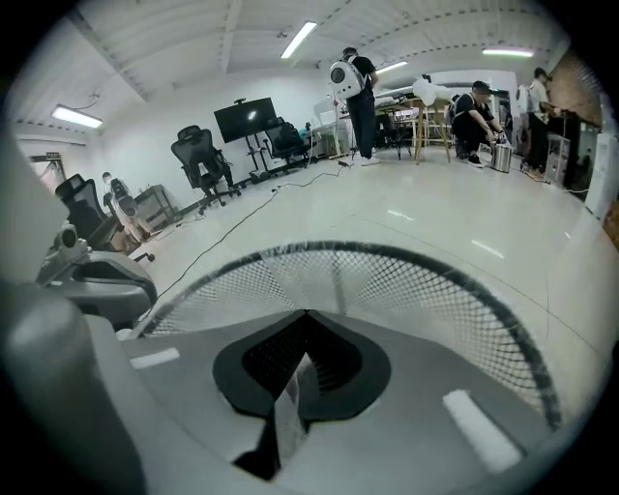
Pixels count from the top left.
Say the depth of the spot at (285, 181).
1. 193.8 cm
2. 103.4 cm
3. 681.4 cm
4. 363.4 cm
1
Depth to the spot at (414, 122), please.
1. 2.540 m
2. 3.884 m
1
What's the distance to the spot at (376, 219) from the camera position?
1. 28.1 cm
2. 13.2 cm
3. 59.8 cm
3
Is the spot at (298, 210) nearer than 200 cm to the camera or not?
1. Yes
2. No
1
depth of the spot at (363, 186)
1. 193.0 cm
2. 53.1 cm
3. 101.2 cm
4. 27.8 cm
3
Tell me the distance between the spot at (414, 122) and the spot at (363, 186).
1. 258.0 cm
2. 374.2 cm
2
